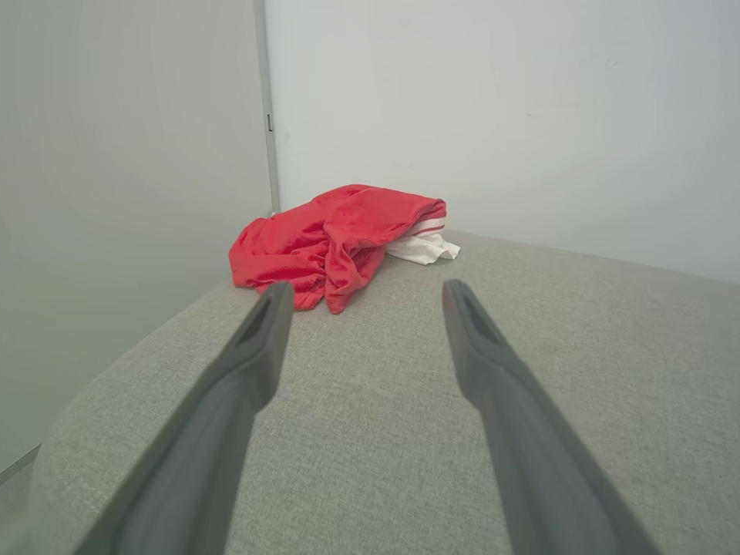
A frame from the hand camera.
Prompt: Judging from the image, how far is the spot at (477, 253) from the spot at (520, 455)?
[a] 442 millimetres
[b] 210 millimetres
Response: a

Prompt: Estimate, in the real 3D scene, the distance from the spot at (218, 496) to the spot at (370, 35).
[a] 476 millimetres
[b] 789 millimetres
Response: b

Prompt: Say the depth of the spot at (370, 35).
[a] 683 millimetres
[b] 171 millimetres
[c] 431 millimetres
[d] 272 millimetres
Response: a

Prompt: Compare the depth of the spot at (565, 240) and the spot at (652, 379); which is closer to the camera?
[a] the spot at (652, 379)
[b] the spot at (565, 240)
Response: a

